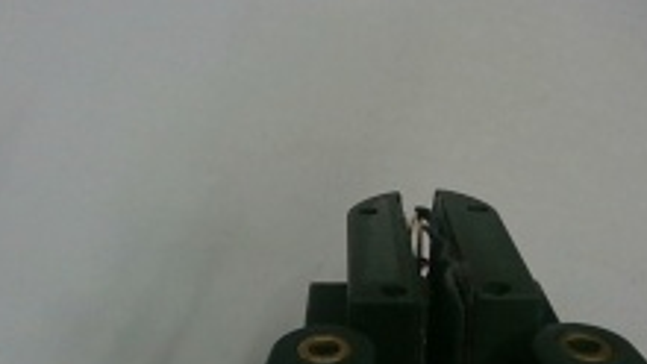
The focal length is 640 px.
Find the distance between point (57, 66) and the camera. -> 20.7 centimeters
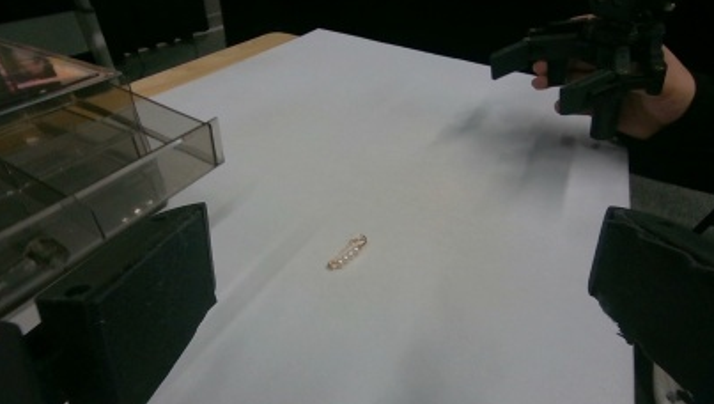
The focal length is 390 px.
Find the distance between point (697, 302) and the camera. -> 6.2 centimeters
